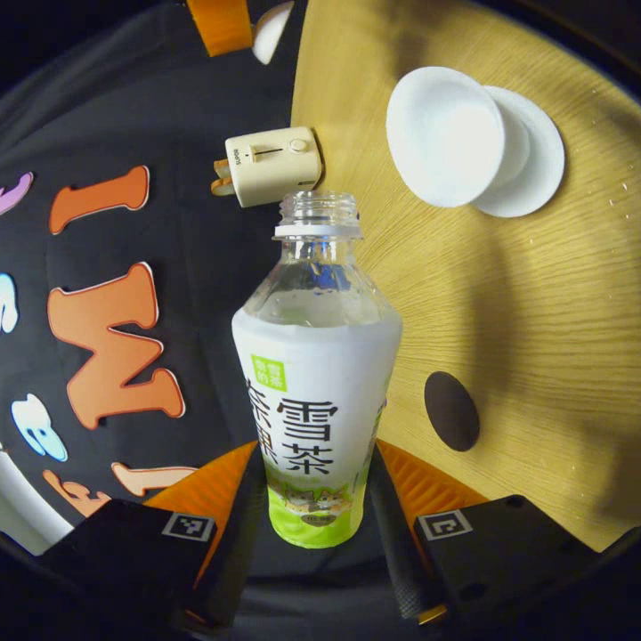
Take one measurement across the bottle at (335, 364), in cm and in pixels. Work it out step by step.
Real span ≈ 4.9 cm
Opposite edges: (246, 382), (395, 353)
Span in the image = √((395 − 246)² + (382 − 353)²) = 152 px
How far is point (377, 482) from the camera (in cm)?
10.1
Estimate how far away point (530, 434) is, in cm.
14.6
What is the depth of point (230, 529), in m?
0.067
